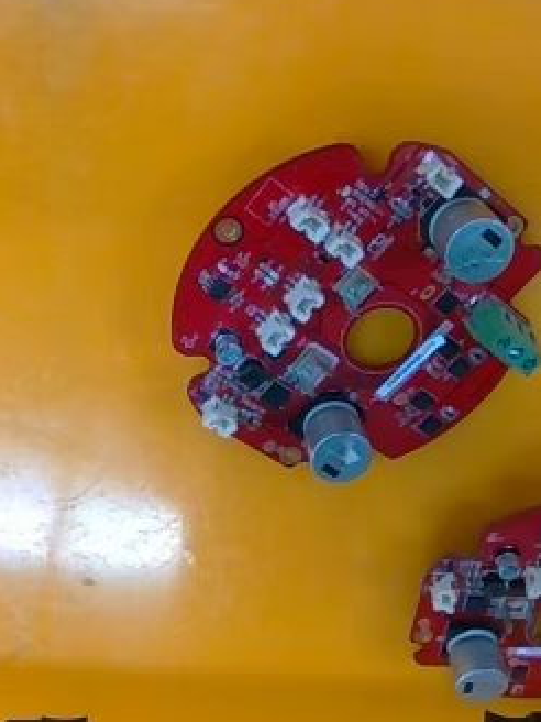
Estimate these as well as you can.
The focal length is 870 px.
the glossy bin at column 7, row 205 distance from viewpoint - 21.3 centimetres
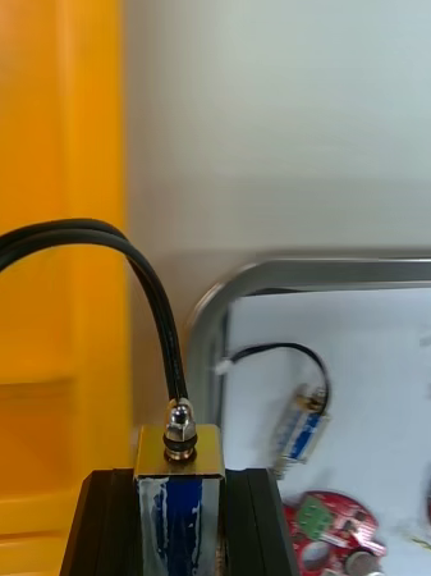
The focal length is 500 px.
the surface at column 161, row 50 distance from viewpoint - 19.2 centimetres
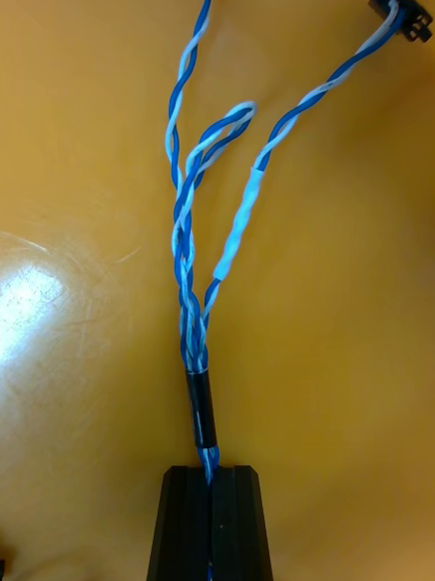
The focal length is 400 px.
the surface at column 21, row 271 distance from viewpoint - 8.8 centimetres
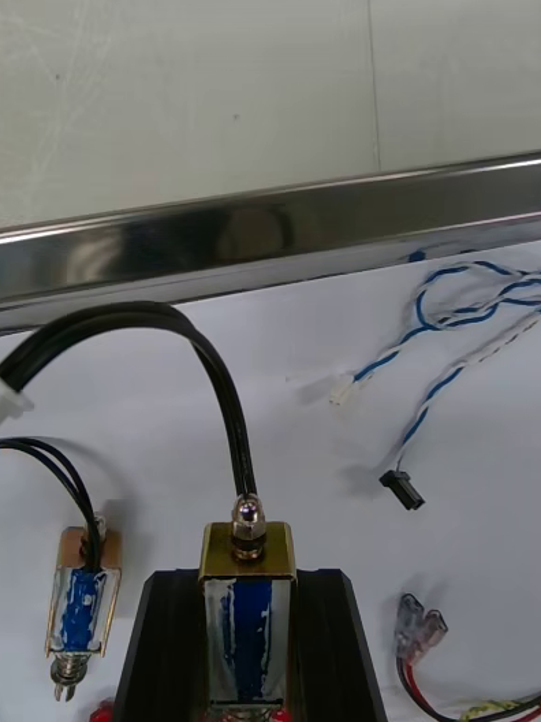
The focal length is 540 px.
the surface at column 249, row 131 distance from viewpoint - 11.6 centimetres
